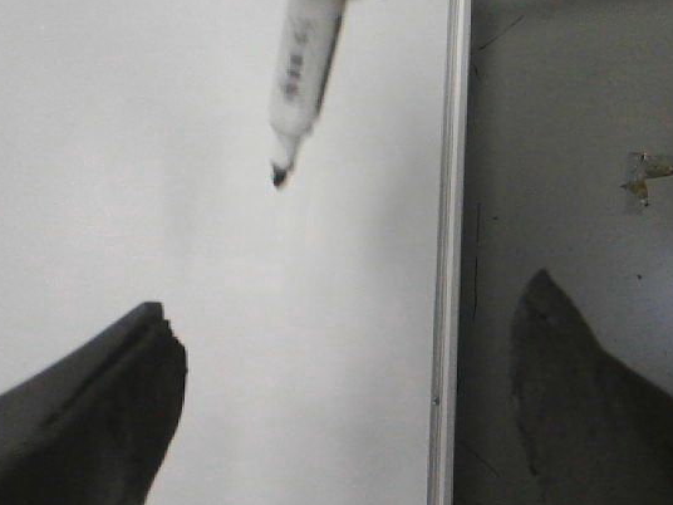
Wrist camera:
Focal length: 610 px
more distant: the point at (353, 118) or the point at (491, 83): point at (491, 83)
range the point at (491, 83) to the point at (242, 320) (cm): 89.4
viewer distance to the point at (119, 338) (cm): 10.0
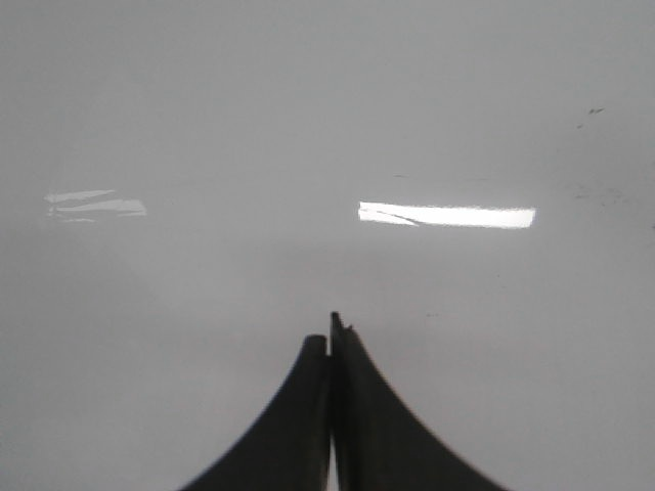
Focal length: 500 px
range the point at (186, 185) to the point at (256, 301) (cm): 10.2
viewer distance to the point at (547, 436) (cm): 34.6
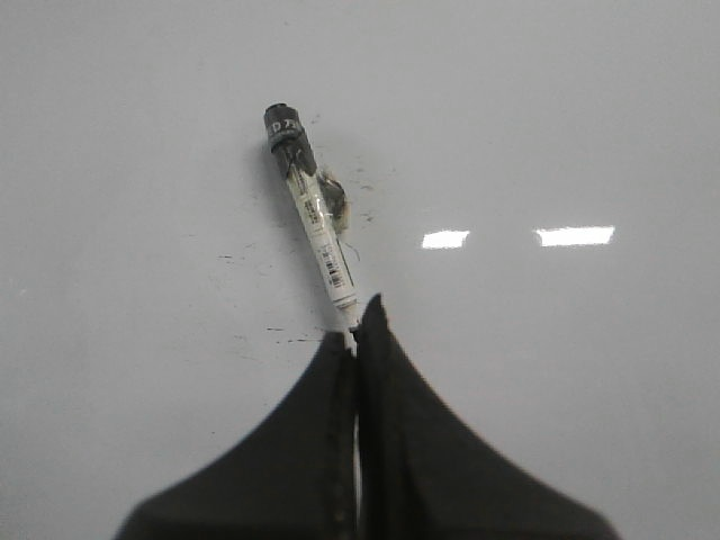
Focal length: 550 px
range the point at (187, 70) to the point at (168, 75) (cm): 1.2
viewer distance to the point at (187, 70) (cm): 33.4
